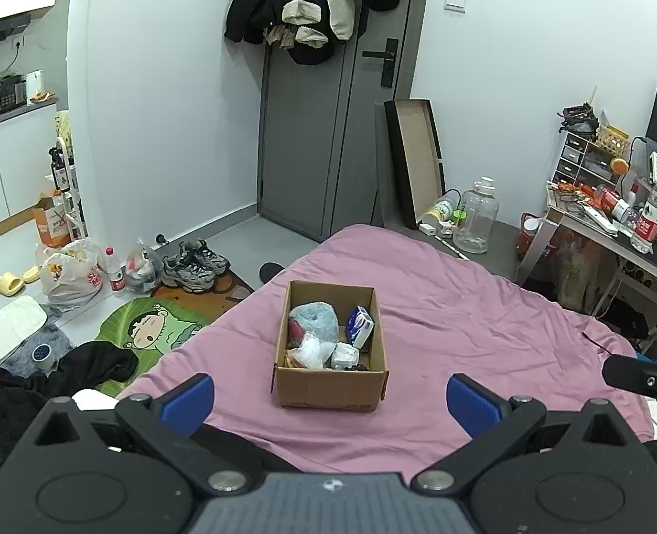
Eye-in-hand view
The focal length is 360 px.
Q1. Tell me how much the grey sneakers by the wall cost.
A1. Can't tell from the photo.

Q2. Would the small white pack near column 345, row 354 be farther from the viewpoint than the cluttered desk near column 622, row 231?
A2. No

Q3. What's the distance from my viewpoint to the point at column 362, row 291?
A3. 62 centimeters

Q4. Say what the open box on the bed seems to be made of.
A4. Brown cardboard.

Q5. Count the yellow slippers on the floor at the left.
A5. There are two yellow slippers.

